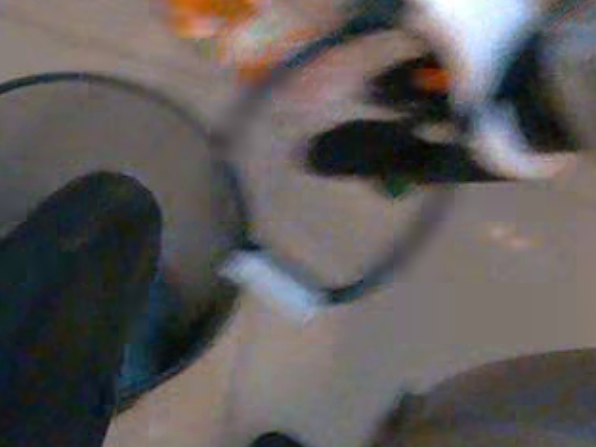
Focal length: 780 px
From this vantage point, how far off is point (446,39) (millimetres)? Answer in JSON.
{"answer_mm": 269}

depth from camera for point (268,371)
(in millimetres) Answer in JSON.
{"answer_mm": 816}

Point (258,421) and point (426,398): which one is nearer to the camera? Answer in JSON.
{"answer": "point (426,398)"}

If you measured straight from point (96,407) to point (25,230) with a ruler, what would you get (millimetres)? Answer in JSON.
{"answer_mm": 21}

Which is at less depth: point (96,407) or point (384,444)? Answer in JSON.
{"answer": "point (96,407)"}

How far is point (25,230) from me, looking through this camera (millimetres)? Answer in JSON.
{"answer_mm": 83}

